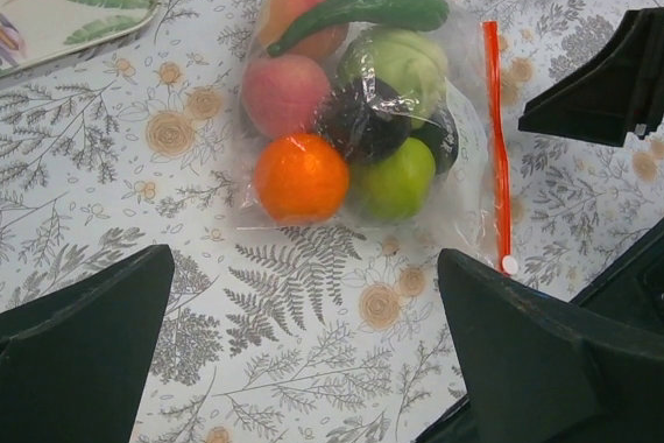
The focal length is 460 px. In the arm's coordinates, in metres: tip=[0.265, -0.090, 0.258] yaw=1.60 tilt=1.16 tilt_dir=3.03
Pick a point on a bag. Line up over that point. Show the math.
Bag: pixel (367, 127)
Spot straight below the gripper: (212, 295)
Offset right in the picture ≈ 0.096 m
Offset up in the picture ≈ 0.120 m
Picture right, in the arm's axes = (cos(yaw), sin(yaw)) = (cos(1.60), sin(1.60)) = (-0.029, 1.000)
Picture up, in the arm's axes = (-sin(yaw), cos(yaw)) = (-1.000, -0.029)
Move = offset right × picture right + offset up × picture up = 0.096 × (-0.029, 1.000) + 0.120 × (-1.000, -0.029) = (-0.123, 0.093) m
Target = tip + move = (0.265, -0.090) + (-0.123, 0.093) = (0.142, 0.003) m
Distance to move = √((-0.123)² + 0.093²) = 0.154 m
Already lined up (within 0.02 m)? 0.154 ≥ 0.02, so no
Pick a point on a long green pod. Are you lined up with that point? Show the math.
Long green pod: pixel (405, 8)
Spot straight below the gripper: (212, 295)
Offset right in the picture ≈ 0.128 m
Offset up in the picture ≈ 0.225 m
Picture right, in the arm's axes = (cos(yaw), sin(yaw)) = (cos(1.60), sin(1.60)) = (-0.029, 1.000)
Picture up, in the arm's axes = (-sin(yaw), cos(yaw)) = (-1.000, -0.029)
Move = offset right × picture right + offset up × picture up = 0.128 × (-0.029, 1.000) + 0.225 × (-1.000, -0.029) = (-0.229, 0.121) m
Target = tip + move = (0.265, -0.090) + (-0.229, 0.121) = (0.036, 0.031) m
Distance to move = √((-0.229)² + 0.121²) = 0.259 m
Lined up (within 0.02 m)? 0.259 ≥ 0.02, so no
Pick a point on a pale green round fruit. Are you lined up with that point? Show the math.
Pale green round fruit: pixel (390, 187)
Spot straight below the gripper: (212, 295)
Offset right in the picture ≈ 0.122 m
Offset up in the picture ≈ 0.082 m
Picture right, in the arm's axes = (cos(yaw), sin(yaw)) = (cos(1.60), sin(1.60)) = (-0.029, 1.000)
Picture up, in the arm's axes = (-sin(yaw), cos(yaw)) = (-1.000, -0.029)
Move = offset right × picture right + offset up × picture up = 0.122 × (-0.029, 1.000) + 0.082 × (-1.000, -0.029) = (-0.086, 0.120) m
Target = tip + move = (0.265, -0.090) + (-0.086, 0.120) = (0.179, 0.030) m
Distance to move = √((-0.086)² + 0.120²) = 0.148 m
Lined up (within 0.02 m)? 0.148 ≥ 0.02, so no
